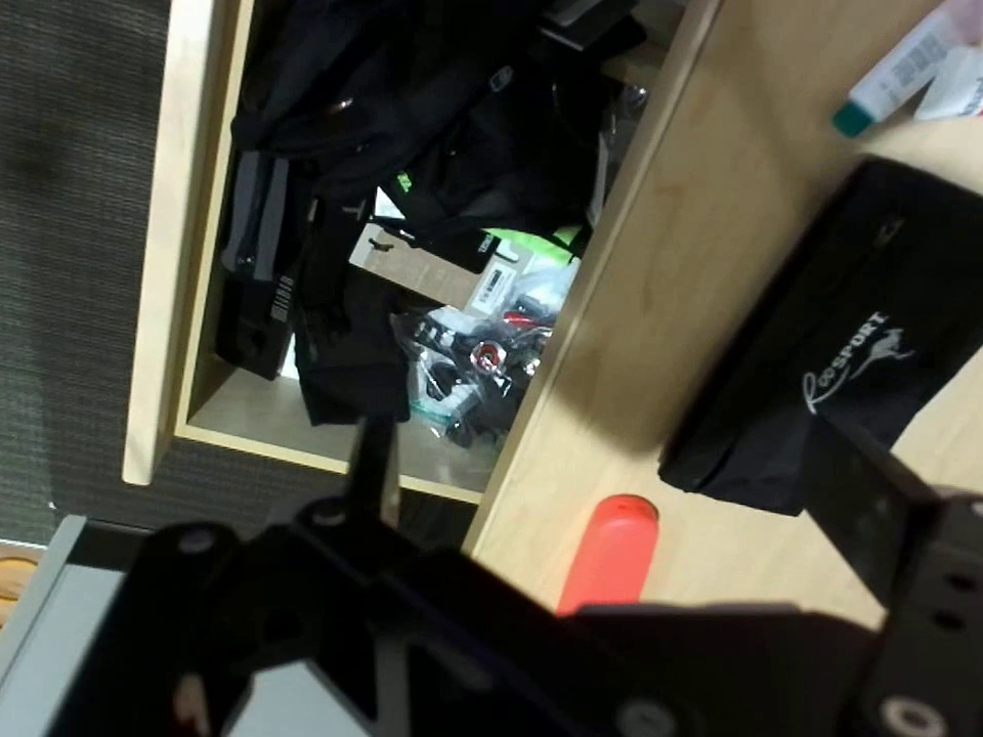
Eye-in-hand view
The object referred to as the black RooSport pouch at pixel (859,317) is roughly 6.5 inches long.
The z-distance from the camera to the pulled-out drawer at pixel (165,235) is 16.2 inches.
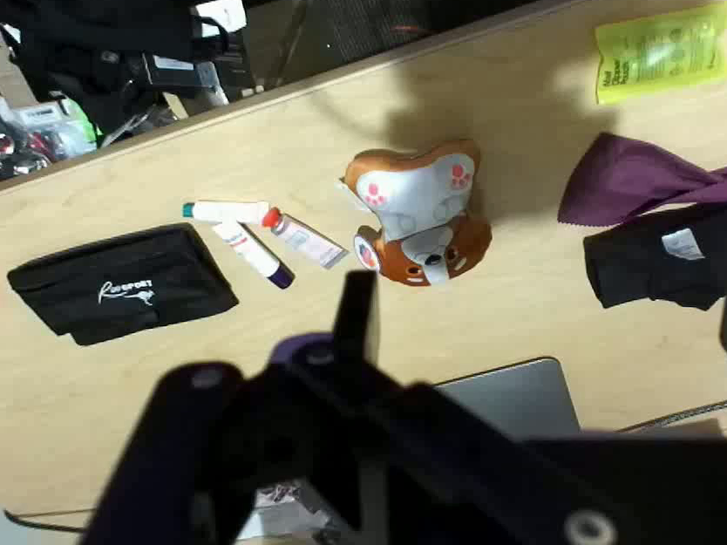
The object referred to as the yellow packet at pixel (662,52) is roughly 3.5 inches long.
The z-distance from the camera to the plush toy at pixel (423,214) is 19.1 inches.
